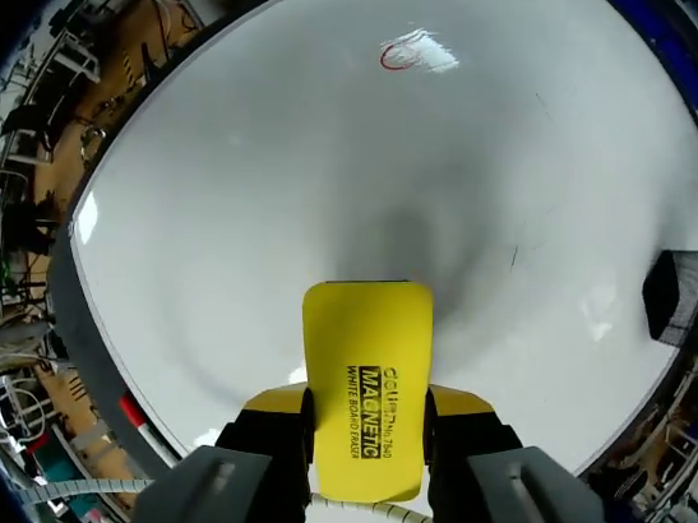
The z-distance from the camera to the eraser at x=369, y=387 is 3.6 inches.
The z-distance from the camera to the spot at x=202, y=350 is 6.7 inches.
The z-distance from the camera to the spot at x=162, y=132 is 6.8 inches.
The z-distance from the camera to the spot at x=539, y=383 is 5.7 inches.
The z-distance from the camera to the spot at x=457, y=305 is 6.0 inches.
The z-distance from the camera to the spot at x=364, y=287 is 3.8 inches.
